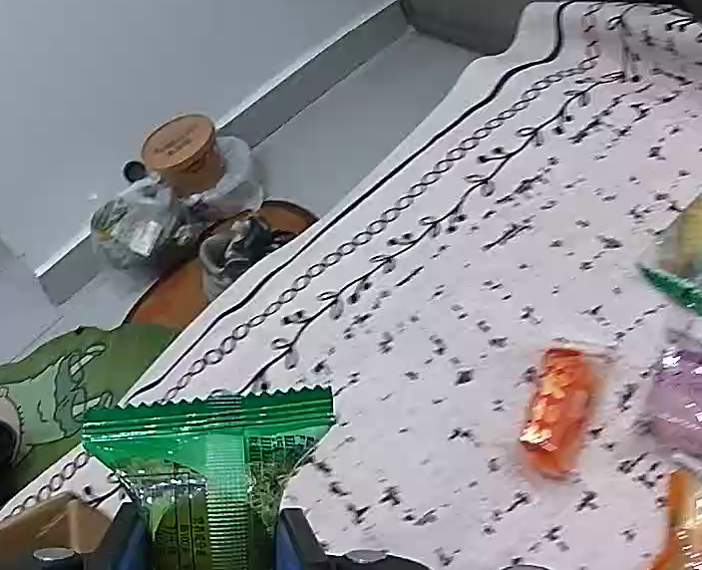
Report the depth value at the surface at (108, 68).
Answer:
1.207 metres
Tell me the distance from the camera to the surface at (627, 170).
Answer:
0.367 metres
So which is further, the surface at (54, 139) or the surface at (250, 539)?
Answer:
The surface at (54, 139)
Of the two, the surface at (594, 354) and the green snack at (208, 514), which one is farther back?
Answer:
The surface at (594, 354)
